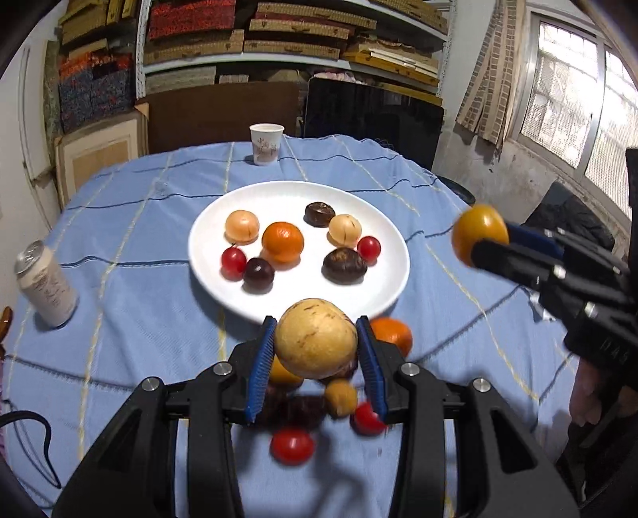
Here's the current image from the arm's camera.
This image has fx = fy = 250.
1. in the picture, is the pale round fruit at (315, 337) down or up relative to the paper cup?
down
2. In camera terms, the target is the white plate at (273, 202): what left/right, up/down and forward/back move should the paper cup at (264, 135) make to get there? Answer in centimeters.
right 4.2; down 16.9; back 9.1
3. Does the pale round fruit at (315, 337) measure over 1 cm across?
Yes.
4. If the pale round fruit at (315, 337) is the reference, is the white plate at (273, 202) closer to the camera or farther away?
farther
